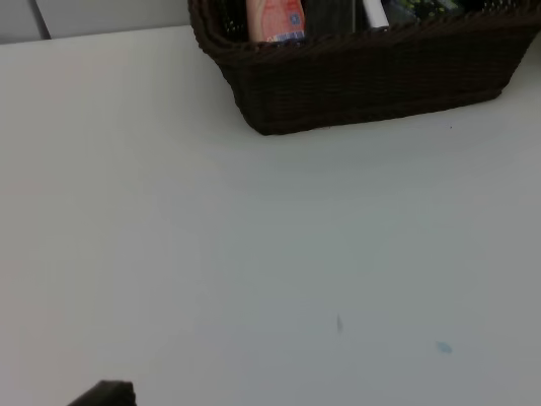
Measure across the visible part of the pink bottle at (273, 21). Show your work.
Actual size ≈ 4.6 cm
Edge pixels: (247, 21), (304, 21)
Size in pixels = 304 − 247 = 57 px
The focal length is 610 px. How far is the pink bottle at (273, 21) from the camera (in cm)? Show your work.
Depth = focal length × actual size / size in pixels = 610 × 4.6 / 57 = 49.2 cm
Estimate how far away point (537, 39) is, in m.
0.57
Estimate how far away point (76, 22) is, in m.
0.57
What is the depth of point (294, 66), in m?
0.44
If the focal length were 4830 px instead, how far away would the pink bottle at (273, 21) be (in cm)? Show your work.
Depth = focal length × actual size / size in pixels = 4830 × 4.6 / 57 = 389.8 cm
